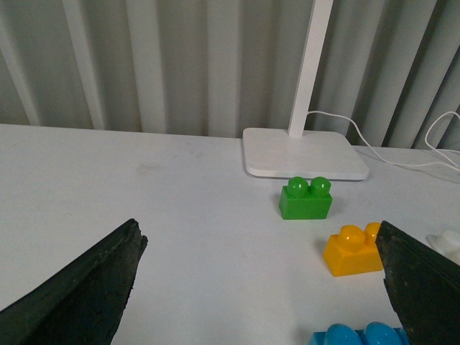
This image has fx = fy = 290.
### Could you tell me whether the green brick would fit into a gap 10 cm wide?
yep

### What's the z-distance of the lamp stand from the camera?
around 54.0 cm

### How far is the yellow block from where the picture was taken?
around 31.1 cm

